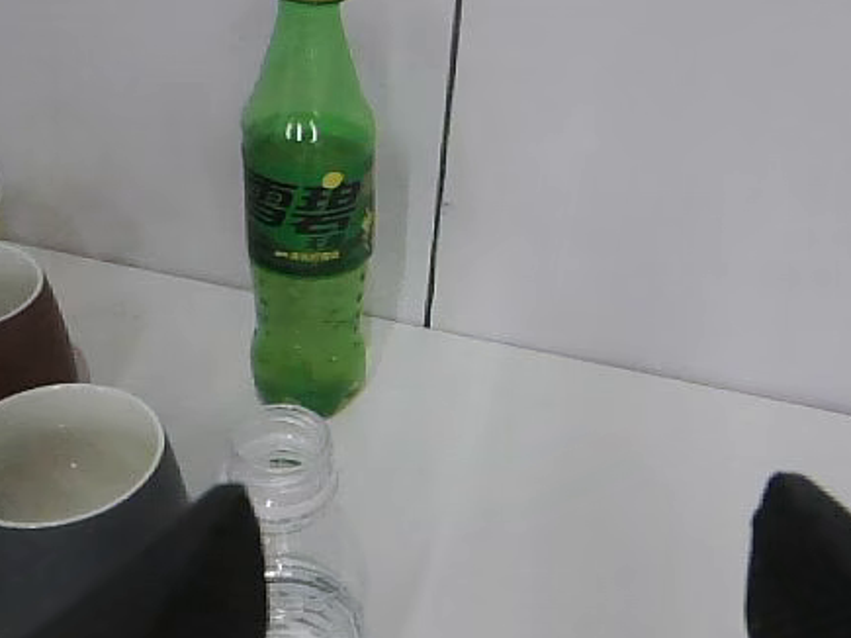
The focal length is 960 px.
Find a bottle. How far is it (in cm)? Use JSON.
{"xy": [310, 134], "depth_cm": 43.7}
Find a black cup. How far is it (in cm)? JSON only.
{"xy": [61, 476], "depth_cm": 40.0}
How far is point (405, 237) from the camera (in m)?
0.596
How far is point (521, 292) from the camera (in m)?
0.603
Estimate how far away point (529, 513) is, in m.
0.486
